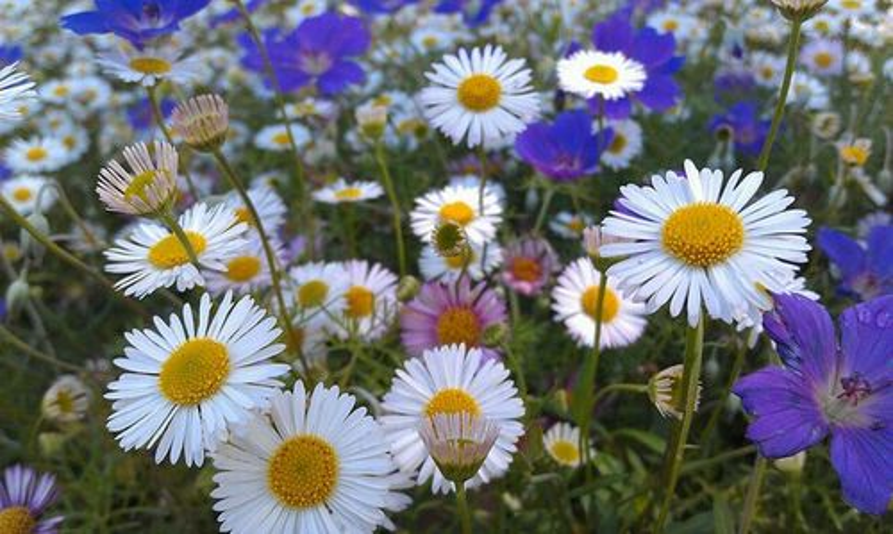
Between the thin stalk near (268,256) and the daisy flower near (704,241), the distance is 6 centimetres.
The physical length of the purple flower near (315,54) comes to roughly 3 centimetres.
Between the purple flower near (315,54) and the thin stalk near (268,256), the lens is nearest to the thin stalk.
